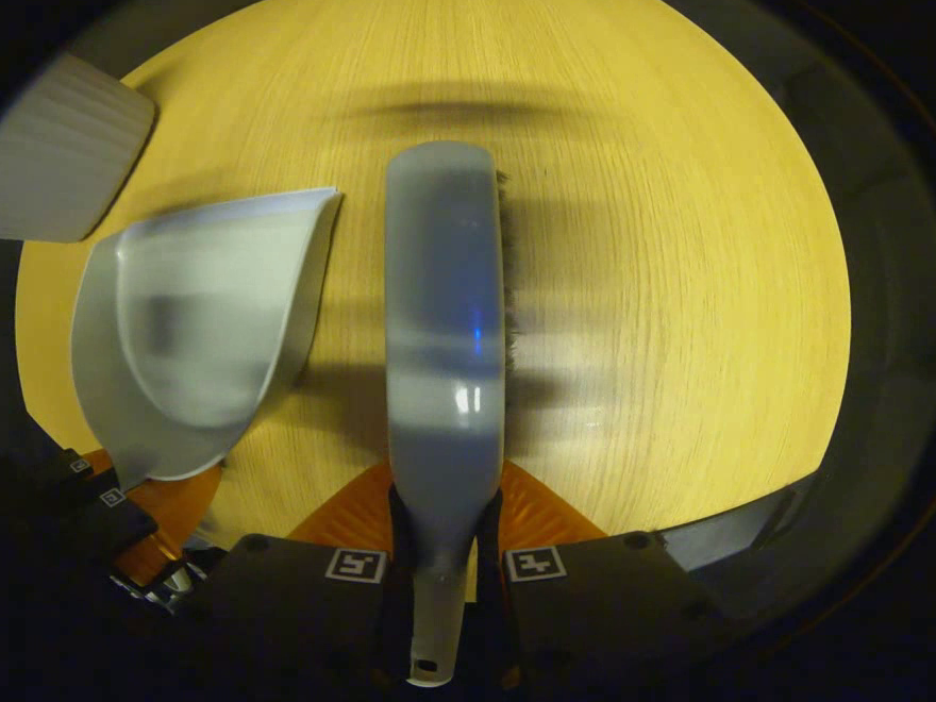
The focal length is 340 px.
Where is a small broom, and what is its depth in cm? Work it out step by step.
Location: (441, 310)
Edges: (387, 415), (504, 415)
Apparent size = 504 − 387 = 117 px
Real size ≈ 3.5 cm
Distance = focal length × real size ÷ apparent size = 340 × 3.5 ÷ 117 = 10.2 cm
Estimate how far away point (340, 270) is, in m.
0.142
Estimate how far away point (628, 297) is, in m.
0.129
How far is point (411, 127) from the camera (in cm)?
13.4
